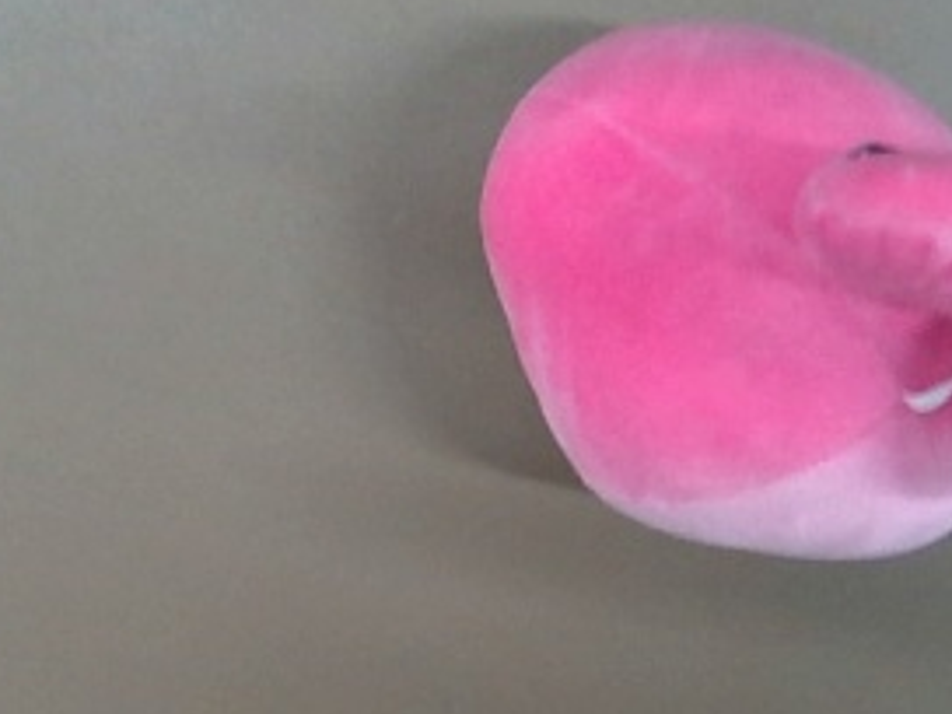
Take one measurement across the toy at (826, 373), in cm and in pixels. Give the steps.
Actual span ~ 13.7 cm
Edges: (826, 50), (826, 558)
Span in the image = 558 - 50 = 508 px
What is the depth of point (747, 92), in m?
0.350
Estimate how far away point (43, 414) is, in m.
0.501
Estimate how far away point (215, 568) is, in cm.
51.0
